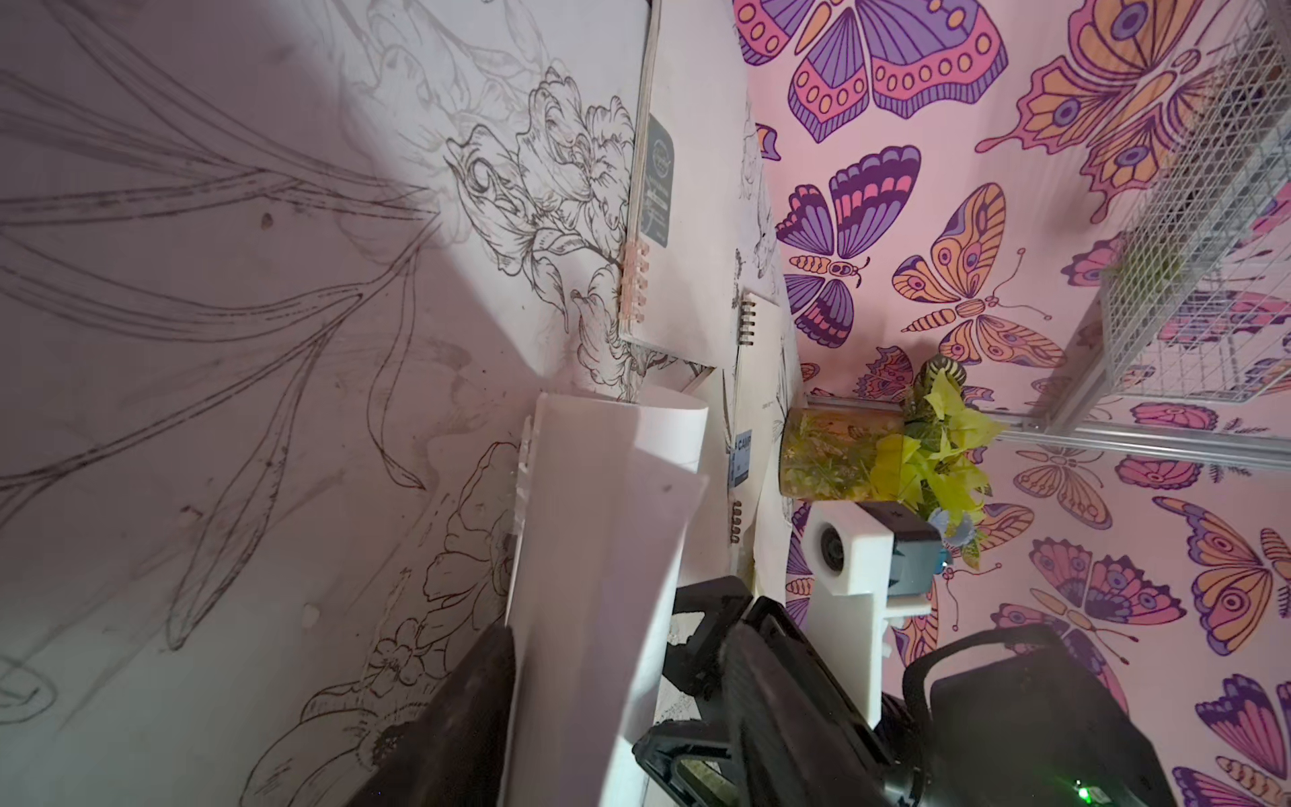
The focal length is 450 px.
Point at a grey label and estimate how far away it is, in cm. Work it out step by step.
Location: (656, 206)
Edge pixels: (653, 240), (661, 125)
Span in pixels = sqrt((661 - 653)**2 + (240 - 125)**2) = 115 px
True span ~ 6.8 cm
Depth = focal length * true span / span in pixels = 450 * 6.8 / 115 = 26.6 cm
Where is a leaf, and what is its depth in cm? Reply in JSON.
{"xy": [244, 508], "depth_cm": 11.8}
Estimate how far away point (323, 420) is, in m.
0.133
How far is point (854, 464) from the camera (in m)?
0.689
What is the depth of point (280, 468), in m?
0.124
